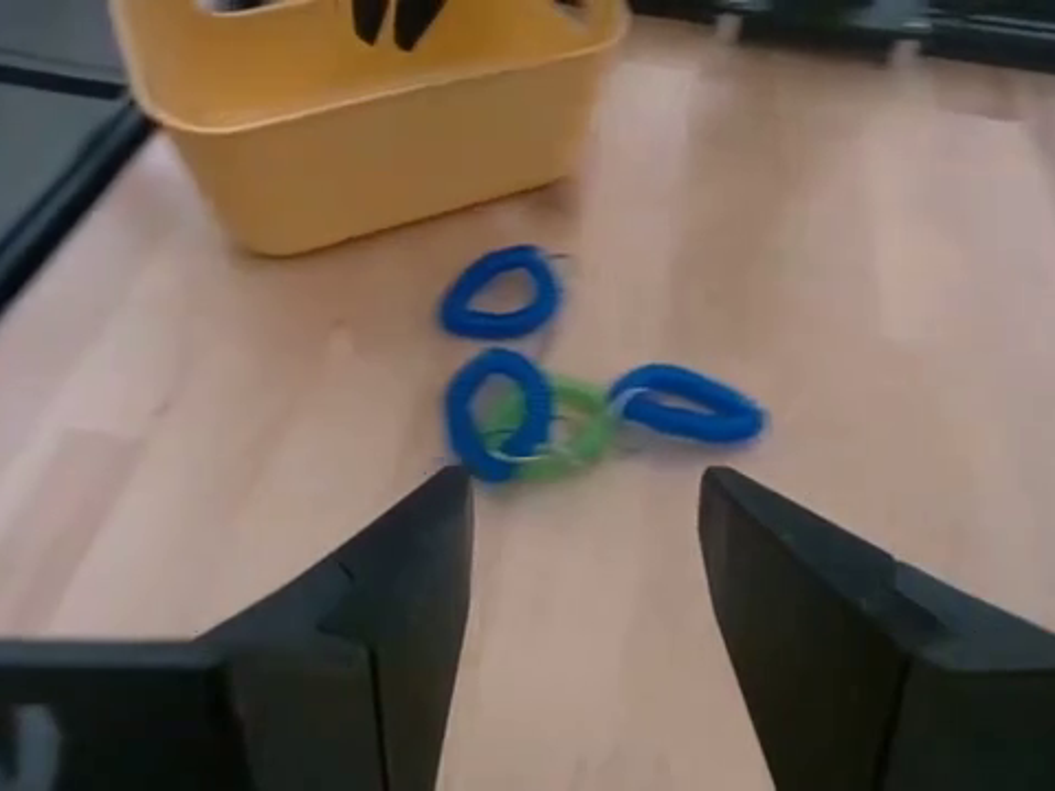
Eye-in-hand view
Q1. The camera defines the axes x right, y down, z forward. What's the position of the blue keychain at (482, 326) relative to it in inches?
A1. [-0.5, -1.1, 11.8]

